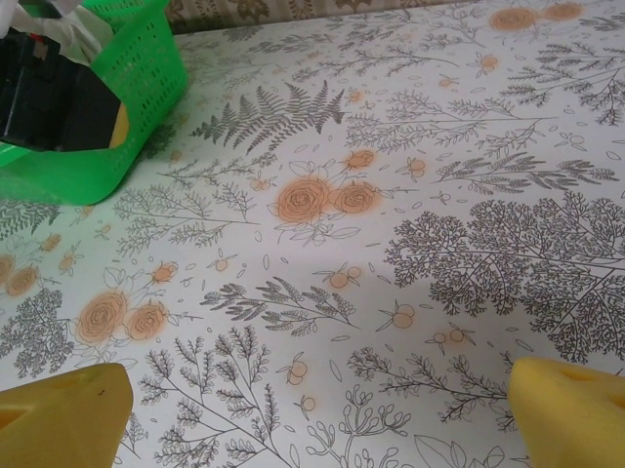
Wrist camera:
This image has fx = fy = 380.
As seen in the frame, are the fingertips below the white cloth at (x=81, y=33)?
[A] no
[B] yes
B

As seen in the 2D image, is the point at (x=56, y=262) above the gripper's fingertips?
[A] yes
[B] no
A

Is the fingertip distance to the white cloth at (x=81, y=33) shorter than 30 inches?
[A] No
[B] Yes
B

